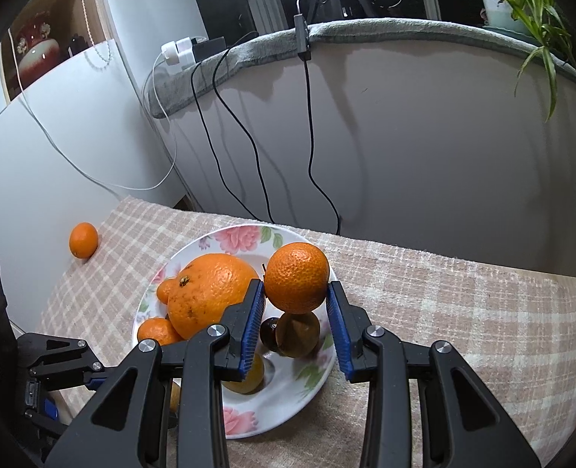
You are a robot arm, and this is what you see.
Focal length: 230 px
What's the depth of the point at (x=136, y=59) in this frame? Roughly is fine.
35 cm
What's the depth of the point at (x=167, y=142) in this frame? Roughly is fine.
50 cm
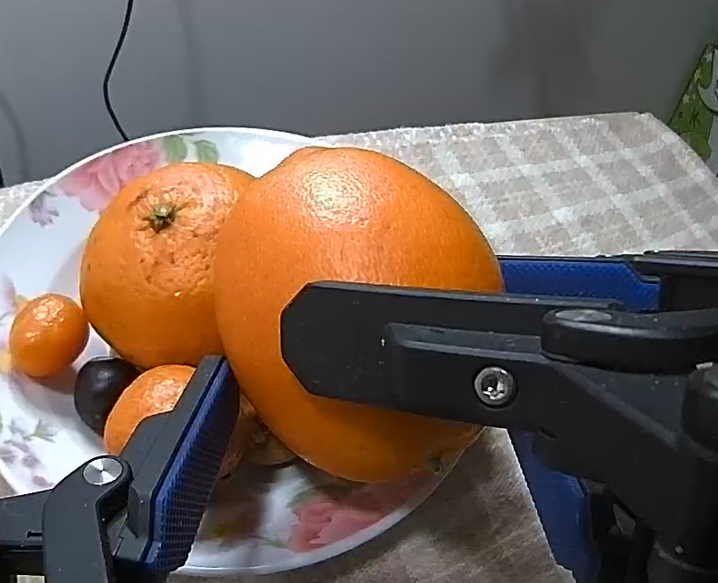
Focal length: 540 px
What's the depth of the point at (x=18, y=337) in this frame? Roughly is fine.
14 cm
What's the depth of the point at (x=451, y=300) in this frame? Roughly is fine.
7 cm
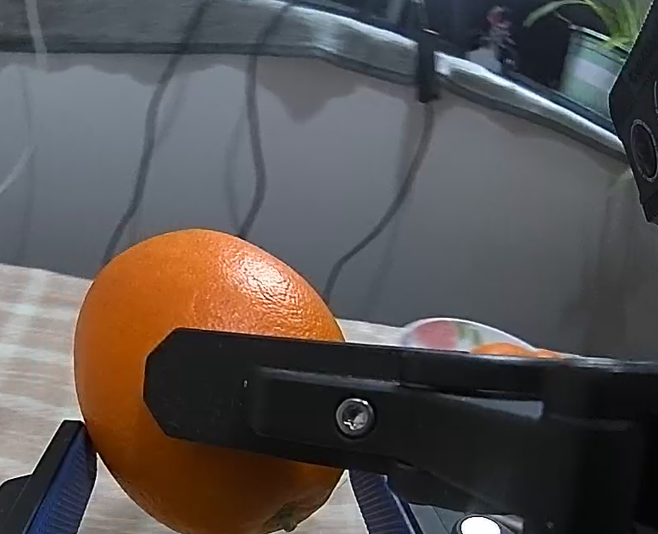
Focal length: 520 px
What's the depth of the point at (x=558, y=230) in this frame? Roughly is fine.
61 cm
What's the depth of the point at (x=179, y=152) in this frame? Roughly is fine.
47 cm
